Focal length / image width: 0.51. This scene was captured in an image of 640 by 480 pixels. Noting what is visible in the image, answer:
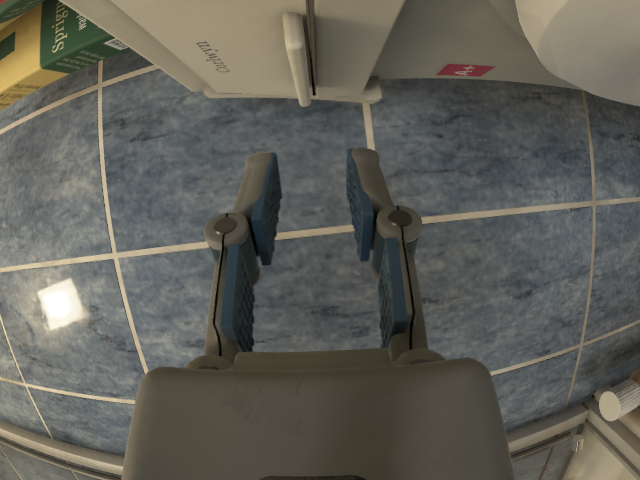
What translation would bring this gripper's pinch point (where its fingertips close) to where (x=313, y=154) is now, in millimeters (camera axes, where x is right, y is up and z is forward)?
(-4, 75, 221)

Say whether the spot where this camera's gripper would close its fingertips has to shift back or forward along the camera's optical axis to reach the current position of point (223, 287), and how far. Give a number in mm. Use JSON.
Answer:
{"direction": "back", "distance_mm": 48}

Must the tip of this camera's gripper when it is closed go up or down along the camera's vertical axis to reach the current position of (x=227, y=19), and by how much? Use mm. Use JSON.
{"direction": "up", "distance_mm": 78}

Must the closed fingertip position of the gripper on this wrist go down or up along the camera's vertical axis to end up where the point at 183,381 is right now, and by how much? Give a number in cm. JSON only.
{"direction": "down", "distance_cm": 4.6}

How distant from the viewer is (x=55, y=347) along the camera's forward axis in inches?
15.68

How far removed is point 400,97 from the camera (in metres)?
0.345

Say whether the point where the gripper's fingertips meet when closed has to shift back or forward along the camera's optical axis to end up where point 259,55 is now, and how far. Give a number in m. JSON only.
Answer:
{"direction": "forward", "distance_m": 0.029}

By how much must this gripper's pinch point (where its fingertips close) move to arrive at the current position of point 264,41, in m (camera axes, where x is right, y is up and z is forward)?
(-0.025, 0.081, 0.009)

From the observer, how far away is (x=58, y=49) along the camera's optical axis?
19.0cm

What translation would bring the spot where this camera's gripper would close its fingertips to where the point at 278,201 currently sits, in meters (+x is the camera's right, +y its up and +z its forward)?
(-0.015, -0.003, 0.006)

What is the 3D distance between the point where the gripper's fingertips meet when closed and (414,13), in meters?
0.113

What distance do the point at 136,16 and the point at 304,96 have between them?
0.362 ft

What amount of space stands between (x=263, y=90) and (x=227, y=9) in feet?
0.425

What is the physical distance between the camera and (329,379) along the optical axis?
0.055 metres

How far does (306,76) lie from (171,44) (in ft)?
0.256

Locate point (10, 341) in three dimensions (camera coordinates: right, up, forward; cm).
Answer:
(-57.9, -19.0, 40.0)

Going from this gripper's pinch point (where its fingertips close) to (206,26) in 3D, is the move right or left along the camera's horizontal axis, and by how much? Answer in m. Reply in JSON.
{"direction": "left", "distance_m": 0.051}

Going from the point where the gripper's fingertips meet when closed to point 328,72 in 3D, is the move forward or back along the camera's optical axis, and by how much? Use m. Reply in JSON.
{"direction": "forward", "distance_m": 0.056}

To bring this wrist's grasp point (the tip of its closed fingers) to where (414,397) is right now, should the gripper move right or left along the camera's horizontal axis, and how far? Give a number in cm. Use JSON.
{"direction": "right", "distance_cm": 1.9}

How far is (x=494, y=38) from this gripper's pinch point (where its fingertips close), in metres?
0.164
